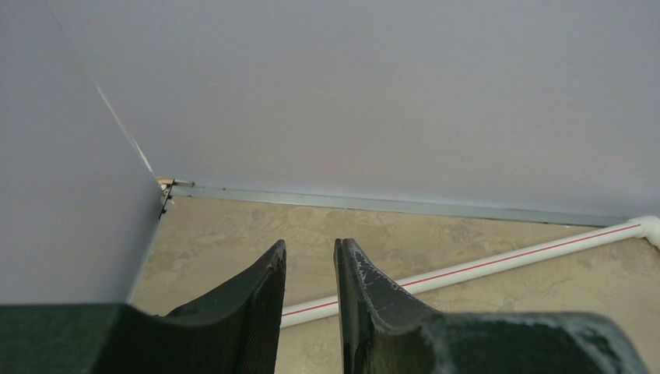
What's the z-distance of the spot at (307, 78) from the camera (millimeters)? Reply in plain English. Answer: From the viewpoint of this photo, the spot at (307, 78) is 397 mm away.
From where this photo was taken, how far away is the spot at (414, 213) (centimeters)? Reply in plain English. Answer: In camera coordinates, the spot at (414, 213) has a depth of 58.2 cm.
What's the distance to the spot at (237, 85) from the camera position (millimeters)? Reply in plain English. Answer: Along the camera's viewing axis, the spot at (237, 85) is 411 mm out.
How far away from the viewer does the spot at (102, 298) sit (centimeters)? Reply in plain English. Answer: Measured from the camera, the spot at (102, 298) is 45.3 cm away.
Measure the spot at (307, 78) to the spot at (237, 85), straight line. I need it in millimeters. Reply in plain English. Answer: The segment joining the spot at (307, 78) and the spot at (237, 85) has a length of 88 mm.
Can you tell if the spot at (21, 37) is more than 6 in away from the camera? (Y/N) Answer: Y
